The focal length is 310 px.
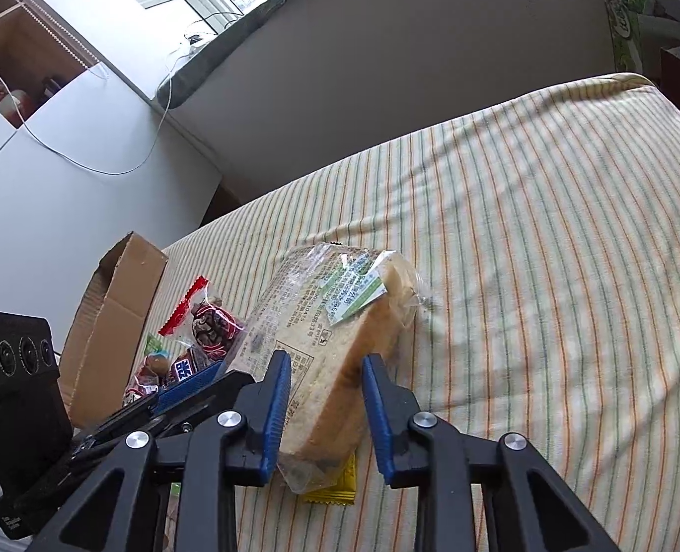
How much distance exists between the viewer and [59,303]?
0.368 meters

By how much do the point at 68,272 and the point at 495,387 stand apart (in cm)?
62.8

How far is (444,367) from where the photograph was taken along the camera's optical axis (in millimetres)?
133

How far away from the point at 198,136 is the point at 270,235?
0.628 metres

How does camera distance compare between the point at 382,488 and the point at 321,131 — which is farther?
the point at 321,131

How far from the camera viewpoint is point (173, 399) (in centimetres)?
15.2

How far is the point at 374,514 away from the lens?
10.6 centimetres

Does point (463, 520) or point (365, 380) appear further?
point (365, 380)

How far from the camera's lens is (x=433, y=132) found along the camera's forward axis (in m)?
0.224

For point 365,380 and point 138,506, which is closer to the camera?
point 138,506

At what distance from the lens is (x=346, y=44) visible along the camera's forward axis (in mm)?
476

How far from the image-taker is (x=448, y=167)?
0.642 ft

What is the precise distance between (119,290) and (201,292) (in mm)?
173

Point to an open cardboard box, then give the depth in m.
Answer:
[108,328], 0.262 m

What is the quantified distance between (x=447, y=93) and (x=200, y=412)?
685mm

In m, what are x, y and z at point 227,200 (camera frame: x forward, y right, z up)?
(0.856, -0.335, 0.228)

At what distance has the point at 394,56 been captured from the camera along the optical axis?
49.0 centimetres

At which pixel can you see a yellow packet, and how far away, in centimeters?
(336, 487), 12.1 centimeters

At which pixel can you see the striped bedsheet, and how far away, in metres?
(545, 268), 0.129 metres

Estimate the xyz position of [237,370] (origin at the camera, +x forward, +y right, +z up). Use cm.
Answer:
(12.8, -4.6, -4.3)
